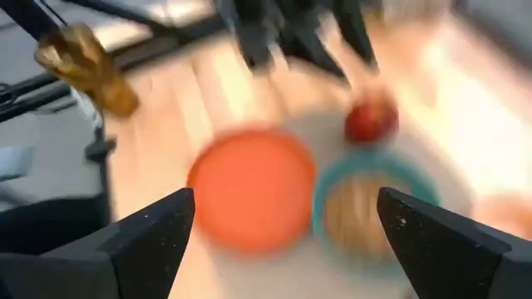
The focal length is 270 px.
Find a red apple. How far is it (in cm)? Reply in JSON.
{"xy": [371, 120], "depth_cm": 36.1}
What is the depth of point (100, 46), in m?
0.43
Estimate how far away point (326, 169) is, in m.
0.42
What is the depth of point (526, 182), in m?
0.37
